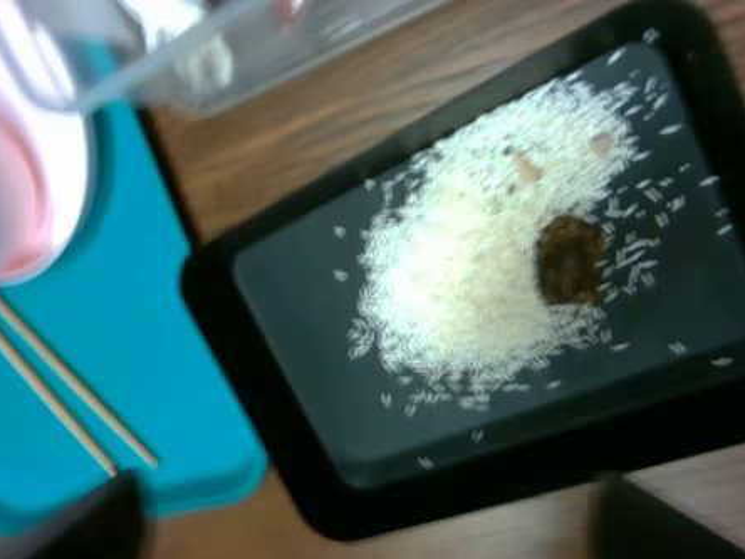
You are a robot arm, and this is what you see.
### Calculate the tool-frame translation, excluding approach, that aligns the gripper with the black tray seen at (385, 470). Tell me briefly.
Go 0.9 cm right and 16.2 cm down.

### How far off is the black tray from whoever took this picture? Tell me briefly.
Around 33.3 cm.

